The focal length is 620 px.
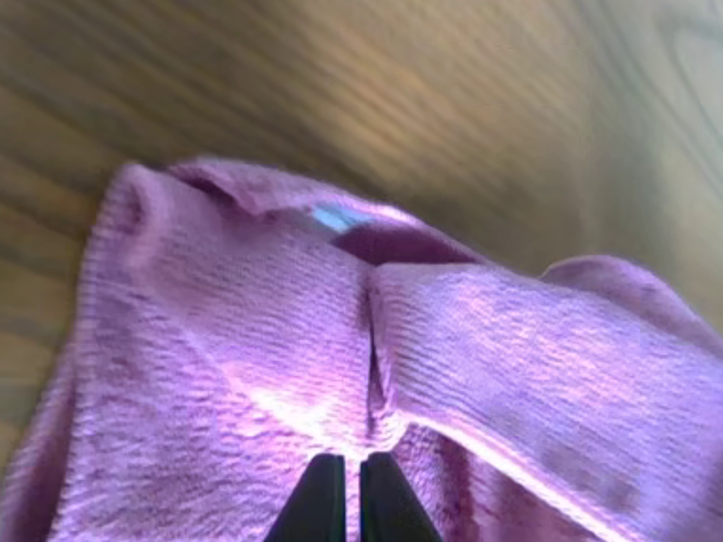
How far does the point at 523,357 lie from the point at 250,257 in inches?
2.85

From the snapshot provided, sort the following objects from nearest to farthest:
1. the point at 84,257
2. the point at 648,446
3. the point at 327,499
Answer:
the point at 327,499, the point at 84,257, the point at 648,446

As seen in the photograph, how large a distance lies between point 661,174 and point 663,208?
0.78 inches

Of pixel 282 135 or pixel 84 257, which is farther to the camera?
pixel 282 135

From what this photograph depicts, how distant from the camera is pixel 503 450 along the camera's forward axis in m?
0.15

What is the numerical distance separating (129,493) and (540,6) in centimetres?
23.1

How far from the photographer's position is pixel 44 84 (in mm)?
128

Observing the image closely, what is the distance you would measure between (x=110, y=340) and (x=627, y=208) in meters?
0.27

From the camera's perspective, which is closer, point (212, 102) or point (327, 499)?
point (327, 499)

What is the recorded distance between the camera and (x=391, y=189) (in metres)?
0.20

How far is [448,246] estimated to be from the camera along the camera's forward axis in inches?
7.50

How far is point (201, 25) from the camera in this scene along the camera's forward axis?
15.1 cm

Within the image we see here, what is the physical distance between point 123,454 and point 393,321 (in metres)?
0.07

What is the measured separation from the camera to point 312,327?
0.474 feet

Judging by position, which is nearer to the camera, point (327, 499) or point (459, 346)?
point (327, 499)

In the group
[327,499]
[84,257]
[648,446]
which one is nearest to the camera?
[327,499]

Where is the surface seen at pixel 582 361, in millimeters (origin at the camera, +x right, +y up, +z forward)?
(57, -23, 159)

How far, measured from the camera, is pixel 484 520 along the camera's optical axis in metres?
0.20

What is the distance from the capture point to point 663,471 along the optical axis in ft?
0.51

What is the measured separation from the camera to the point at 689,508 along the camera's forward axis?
0.15 meters

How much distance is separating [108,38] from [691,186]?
0.35 metres

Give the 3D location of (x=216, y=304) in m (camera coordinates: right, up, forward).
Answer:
(-0.033, -0.008, 0.137)

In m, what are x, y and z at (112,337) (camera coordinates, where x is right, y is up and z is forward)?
(-0.057, -0.015, 0.137)
